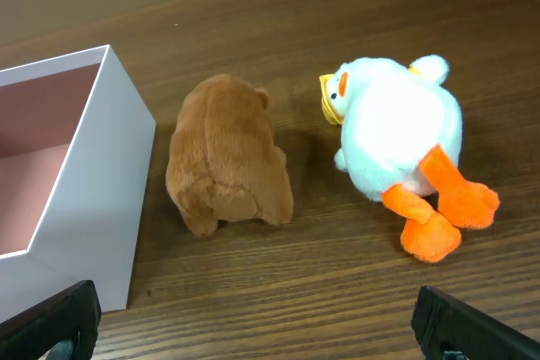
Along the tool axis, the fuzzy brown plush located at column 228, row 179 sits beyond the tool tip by 10.5 cm.
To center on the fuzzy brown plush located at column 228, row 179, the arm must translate left.
